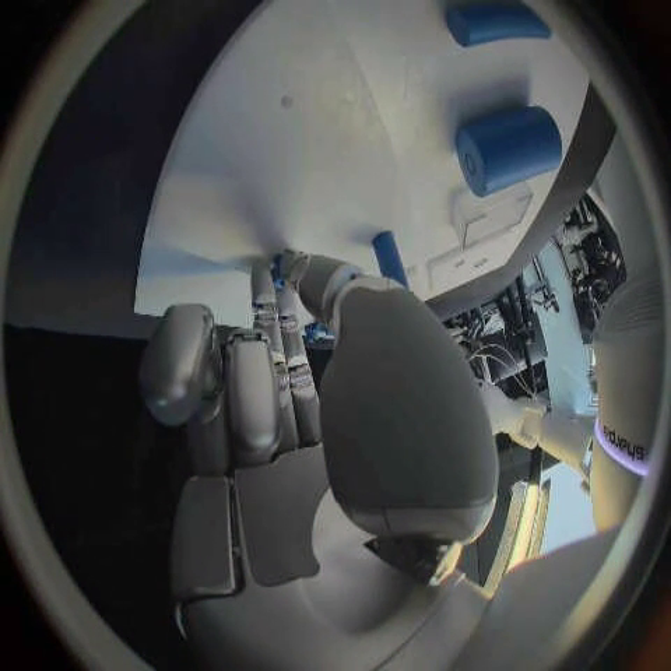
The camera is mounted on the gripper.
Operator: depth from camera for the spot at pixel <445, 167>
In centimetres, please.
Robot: 8.7
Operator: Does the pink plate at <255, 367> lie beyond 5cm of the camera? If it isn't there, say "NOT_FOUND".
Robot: NOT_FOUND
